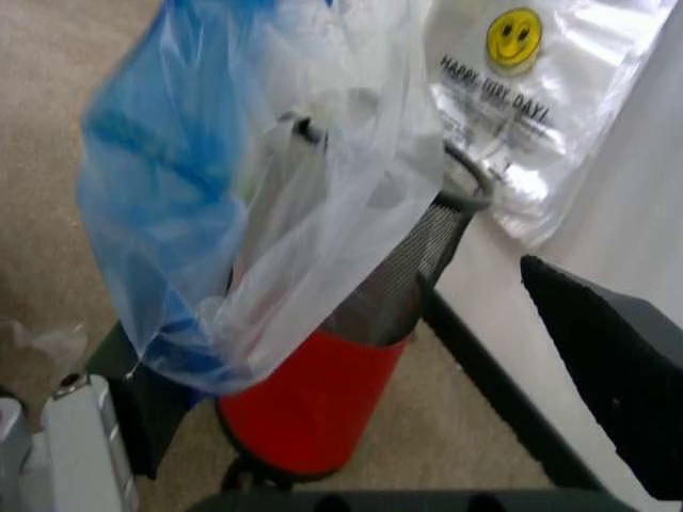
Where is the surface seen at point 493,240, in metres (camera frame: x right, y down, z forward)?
(0.247, -0.023, 0.547)

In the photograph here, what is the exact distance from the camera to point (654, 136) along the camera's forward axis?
0.399m

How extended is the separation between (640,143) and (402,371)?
1.236 feet

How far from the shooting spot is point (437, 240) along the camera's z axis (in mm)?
274

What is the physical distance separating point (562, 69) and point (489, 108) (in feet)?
0.360

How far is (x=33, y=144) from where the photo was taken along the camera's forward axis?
56.5cm

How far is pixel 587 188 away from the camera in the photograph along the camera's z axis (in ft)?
1.482

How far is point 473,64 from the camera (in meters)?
0.555

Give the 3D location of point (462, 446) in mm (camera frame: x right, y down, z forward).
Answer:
(174, 195, 480)

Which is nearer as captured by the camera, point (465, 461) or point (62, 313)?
point (62, 313)

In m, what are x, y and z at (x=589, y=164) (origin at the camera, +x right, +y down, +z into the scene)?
(0.291, -0.083, 0.396)

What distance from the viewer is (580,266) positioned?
46.0 cm

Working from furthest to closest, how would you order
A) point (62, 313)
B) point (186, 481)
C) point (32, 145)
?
point (32, 145)
point (62, 313)
point (186, 481)

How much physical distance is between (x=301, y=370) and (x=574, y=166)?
362 millimetres

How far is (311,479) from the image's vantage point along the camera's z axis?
0.362m

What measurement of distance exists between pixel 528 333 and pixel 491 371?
0.082 m

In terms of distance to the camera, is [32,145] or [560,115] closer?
[560,115]

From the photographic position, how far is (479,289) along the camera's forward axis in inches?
22.76

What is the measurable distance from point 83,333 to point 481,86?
59.0cm

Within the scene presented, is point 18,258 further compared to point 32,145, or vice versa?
point 32,145

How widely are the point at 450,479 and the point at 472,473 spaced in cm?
3.9

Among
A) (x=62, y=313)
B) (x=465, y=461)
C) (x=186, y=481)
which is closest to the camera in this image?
(x=186, y=481)

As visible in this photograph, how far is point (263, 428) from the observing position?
0.335 meters
